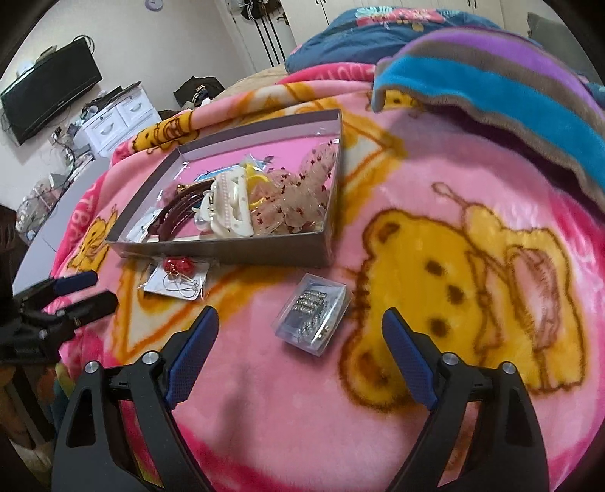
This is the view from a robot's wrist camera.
<question>To help someone find the small silvery packet seen at (307, 321), should I tell them to look right of the white dresser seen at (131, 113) in the image? Answer in JSON.</question>
<answer>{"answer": "yes"}</answer>
<question>If every pixel's x is replaced by the image width minus x, which side of the white dresser does the small silvery packet seen at (307, 321) land on, right or left? Answer in JSON.</question>
<answer>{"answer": "left"}</answer>
